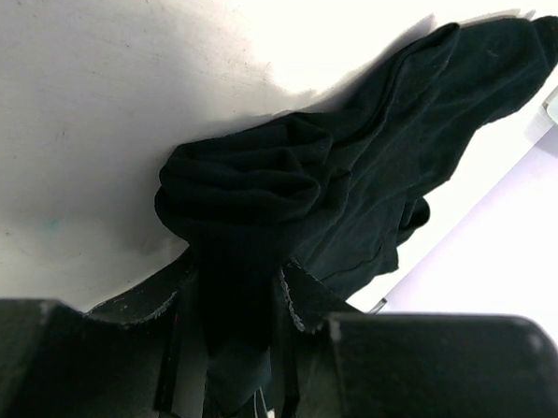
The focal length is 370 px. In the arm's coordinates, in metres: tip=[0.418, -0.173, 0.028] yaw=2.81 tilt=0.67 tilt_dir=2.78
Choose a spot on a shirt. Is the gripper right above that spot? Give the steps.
Shirt: at (334, 178)
Where the gripper would land: (220, 215)
Error right in the picture ~ 0.044 m
Error up in the picture ~ 0.014 m
Picture right, in the arm's axes = (cos(yaw), sin(yaw)) = (cos(2.81), sin(2.81)) = (-0.946, 0.326)
Picture up, in the arm's axes = (-sin(yaw), cos(yaw)) = (-0.326, -0.946)
Move = error right * picture right + error up * picture up = 0.044 * (-0.946, 0.326) + 0.014 * (-0.326, -0.946) = (-0.046, 0.001) m
Target = tip + move = (0.418, -0.173) + (-0.046, 0.001) = (0.372, -0.172) m
Distance to move = sqrt((-0.046)**2 + 0.001**2) = 0.046 m
Lined up (within 0.02 m)? 0.046 >= 0.02, so no
